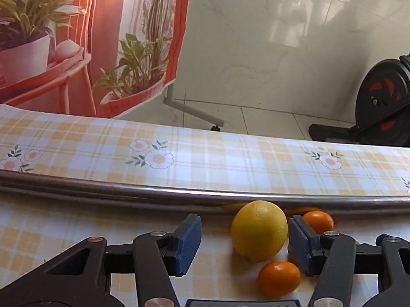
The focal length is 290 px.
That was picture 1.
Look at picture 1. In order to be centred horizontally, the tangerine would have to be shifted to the left.
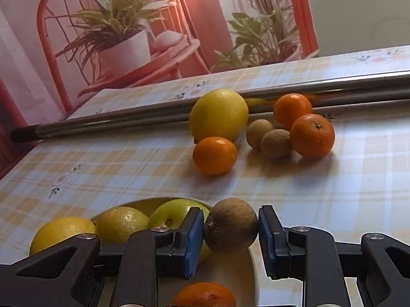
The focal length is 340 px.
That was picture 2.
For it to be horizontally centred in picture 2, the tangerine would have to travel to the left.
